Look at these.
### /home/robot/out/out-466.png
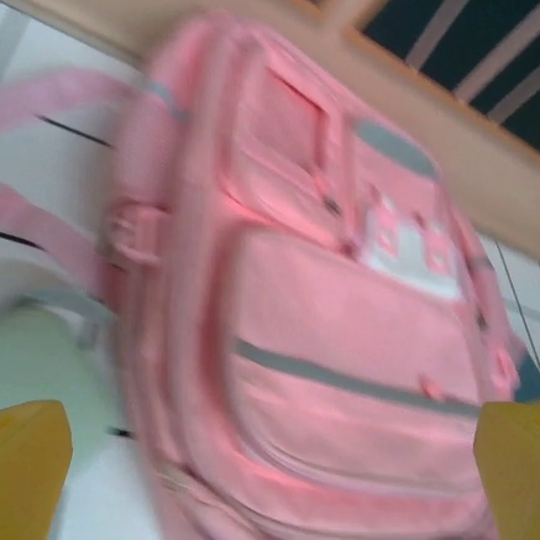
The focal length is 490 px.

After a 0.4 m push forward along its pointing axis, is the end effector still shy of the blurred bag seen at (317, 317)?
no
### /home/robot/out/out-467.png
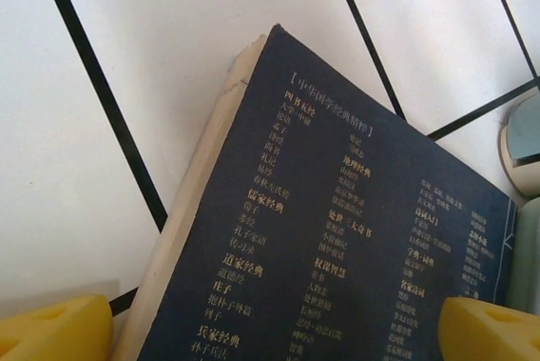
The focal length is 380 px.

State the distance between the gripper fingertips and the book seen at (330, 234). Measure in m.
Distance from the claw tips to the book seen at (330, 234) is estimated at 0.027 m.
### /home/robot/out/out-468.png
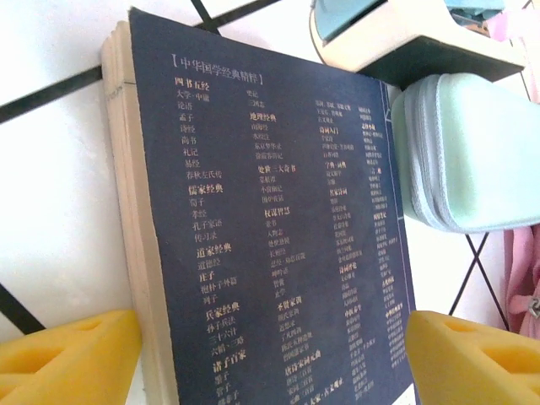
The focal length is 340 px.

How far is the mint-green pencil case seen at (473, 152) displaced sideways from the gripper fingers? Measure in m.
The left-right offset of the mint-green pencil case seen at (473, 152) with respect to the end effector is 0.088 m right.
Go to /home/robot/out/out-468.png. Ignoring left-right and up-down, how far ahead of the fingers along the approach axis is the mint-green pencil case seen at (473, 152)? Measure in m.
Along where the gripper points, the separation between its tips and the mint-green pencil case seen at (473, 152) is 0.072 m.
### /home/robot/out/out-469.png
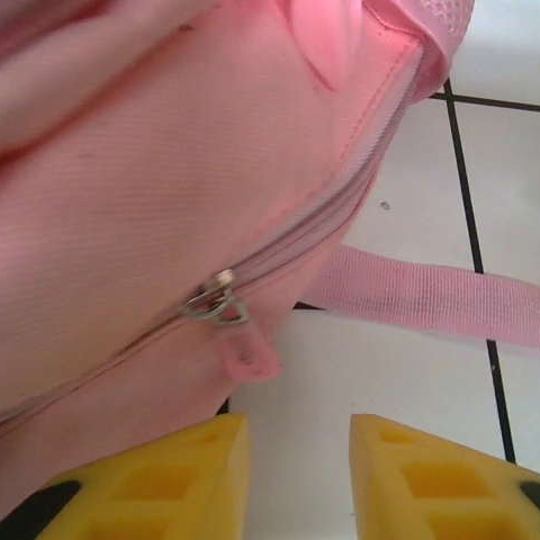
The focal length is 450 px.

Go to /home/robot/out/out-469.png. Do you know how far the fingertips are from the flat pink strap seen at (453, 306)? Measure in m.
The gap between the jaw tips and the flat pink strap seen at (453, 306) is about 0.099 m.
